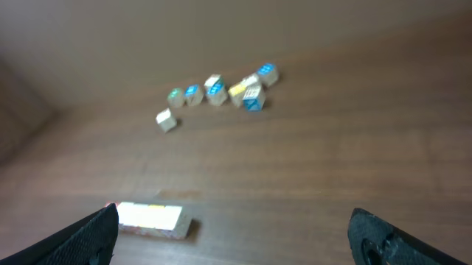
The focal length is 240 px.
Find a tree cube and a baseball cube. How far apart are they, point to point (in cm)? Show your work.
Tree cube: pixel (254, 96), depth ~ 44.2 cm
Baseball cube: pixel (217, 95), depth ~ 50.7 cm
Gap in the image plane ~ 7.5 cm
Depth gap = 50.7 - 44.2 = 6.5 cm
Total distance = sqrt(gap in the image plane**2 + depth gap**2) = sqrt(7.5**2 + 6.5**2) = 9.9 cm
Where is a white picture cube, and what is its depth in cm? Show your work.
Location: (166, 121)
Opposite edges: (160, 112), (171, 128)
Size in the image = sqrt((171 - 160)**2 + (128 - 112)**2) = 19 px
True size ~ 4.2 cm
Distance from the camera = focal length * true size / size in the image = 240 * 4.2 / 19 = 53.1 cm
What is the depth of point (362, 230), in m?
0.085
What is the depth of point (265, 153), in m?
0.372
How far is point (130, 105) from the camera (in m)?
0.696
